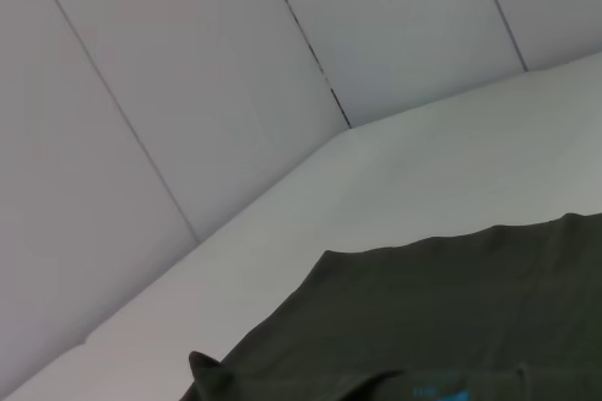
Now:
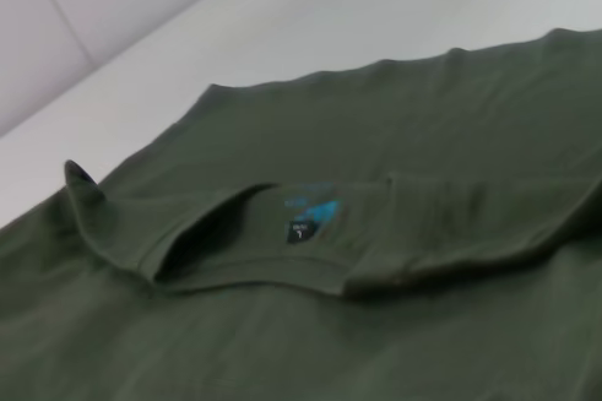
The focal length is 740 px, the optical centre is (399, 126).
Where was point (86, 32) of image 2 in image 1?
[194, 205]
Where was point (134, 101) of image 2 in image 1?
[242, 274]
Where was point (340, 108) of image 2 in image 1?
[454, 282]
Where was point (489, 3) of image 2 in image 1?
[596, 163]
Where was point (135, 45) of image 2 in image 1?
[239, 214]
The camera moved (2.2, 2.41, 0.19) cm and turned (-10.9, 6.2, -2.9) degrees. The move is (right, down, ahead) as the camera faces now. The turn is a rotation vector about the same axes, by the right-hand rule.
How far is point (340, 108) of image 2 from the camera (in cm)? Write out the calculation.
In image 1: (454, 282)
Lens distortion: small
Without the rotation = (454, 282) rotated by (10.9, -6.2, 2.9) degrees = (369, 139)
Parallax in y = 139 − 108 = 31 px
Pixels from centre = 139 − 126 = 13 px
Depth = (focal length × move down − pixels from centre × move ahead) ÷ parallax = (740 × 2.41 − 13 × 0.19) ÷ 31 = (1783.4 − 2.47) ÷ 31 = 1780.93 ÷ 31 = 57.4 cm
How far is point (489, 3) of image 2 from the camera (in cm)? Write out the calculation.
In image 1: (596, 163)
Lens distortion: small
Without the rotation = (596, 163) rotated by (10.9, -6.2, 2.9) degrees = (515, 30)
Parallax in y = 30 − 3 = 27 px
Pixels from centre = 30 − 126 = -96 px
Depth = (focal length × move down − pixels from centre × move ahead) ÷ parallax = (740 × 2.41 − (-96) × 0.19) ÷ 27 = (1783.4 − (-18.24)) ÷ 27 = 1801.64 ÷ 27 = 66.7 cm
